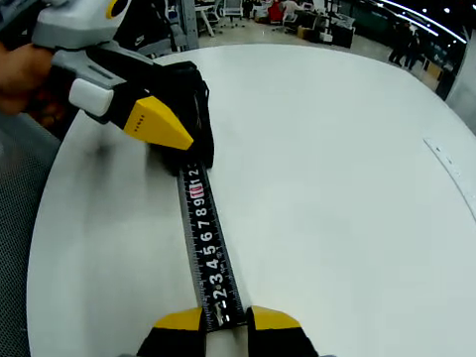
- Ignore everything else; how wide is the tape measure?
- ~1.0 inches
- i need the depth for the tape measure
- ~4.9 inches
